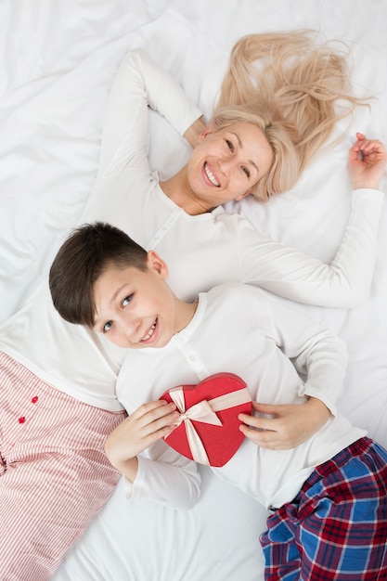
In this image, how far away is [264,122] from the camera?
1.69 m

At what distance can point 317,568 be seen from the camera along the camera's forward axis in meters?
1.31

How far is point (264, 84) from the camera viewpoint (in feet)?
5.98

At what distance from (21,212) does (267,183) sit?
74 cm

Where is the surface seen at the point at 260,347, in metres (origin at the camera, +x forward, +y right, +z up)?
(1.45, 0.17, -0.14)

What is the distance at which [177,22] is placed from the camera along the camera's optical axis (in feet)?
6.21

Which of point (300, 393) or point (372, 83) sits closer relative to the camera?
point (300, 393)

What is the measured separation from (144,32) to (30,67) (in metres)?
0.39

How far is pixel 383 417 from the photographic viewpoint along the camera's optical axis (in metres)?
1.57

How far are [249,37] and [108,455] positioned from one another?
130 cm

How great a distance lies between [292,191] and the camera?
1759 mm

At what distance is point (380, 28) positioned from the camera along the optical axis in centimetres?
185

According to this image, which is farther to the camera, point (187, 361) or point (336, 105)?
point (336, 105)

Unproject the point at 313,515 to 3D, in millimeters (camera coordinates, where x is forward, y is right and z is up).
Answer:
(1347, 277, -521)

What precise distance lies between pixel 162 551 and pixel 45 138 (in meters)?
1.25

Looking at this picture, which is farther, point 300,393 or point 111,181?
point 111,181

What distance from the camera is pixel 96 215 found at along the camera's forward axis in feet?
5.36

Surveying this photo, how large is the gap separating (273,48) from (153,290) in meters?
0.95

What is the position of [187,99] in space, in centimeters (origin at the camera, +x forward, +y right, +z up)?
(179, -2, 59)

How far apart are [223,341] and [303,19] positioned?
3.66 feet

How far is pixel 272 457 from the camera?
55.6 inches
